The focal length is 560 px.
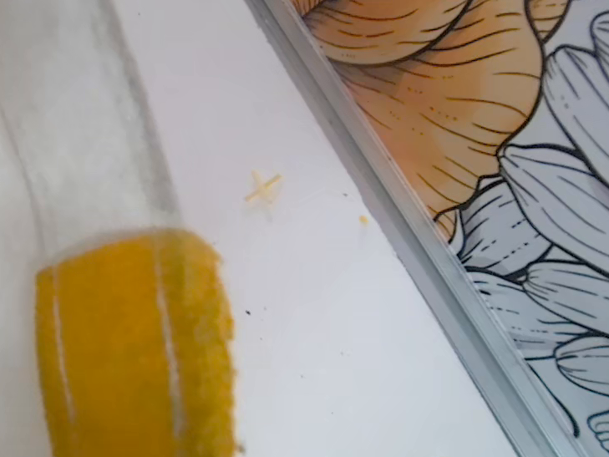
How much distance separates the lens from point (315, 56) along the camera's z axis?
423mm

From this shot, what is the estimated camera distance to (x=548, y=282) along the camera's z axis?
1.181 ft

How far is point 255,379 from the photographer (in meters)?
0.28

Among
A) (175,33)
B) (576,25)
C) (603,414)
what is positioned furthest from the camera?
(603,414)

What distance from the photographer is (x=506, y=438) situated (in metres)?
0.32

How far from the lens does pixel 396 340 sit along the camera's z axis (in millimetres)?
315

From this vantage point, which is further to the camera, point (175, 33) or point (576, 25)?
point (175, 33)

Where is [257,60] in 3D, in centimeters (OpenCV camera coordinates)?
(-3.0, -9.0, 34.2)

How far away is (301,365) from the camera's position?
292mm

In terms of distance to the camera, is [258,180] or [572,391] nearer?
[258,180]

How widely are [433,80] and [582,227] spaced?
0.10 meters

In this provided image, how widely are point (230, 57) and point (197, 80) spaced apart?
2.5 centimetres

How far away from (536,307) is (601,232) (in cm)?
6.0

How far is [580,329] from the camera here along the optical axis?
0.36 metres

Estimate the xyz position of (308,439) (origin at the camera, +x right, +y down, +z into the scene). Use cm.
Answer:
(0.0, 9.4, 28.0)

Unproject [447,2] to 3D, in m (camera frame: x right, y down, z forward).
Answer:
(0.063, -0.105, 0.339)

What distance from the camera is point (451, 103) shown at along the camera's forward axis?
36.0 cm

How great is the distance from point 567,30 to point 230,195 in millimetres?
154

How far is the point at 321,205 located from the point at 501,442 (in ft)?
0.45

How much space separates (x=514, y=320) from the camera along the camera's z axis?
38.9 cm

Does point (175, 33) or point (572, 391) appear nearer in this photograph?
point (175, 33)

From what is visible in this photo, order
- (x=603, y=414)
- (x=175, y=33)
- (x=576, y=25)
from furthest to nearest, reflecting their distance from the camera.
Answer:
(x=603, y=414) → (x=175, y=33) → (x=576, y=25)

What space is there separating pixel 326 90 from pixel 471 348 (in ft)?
0.58
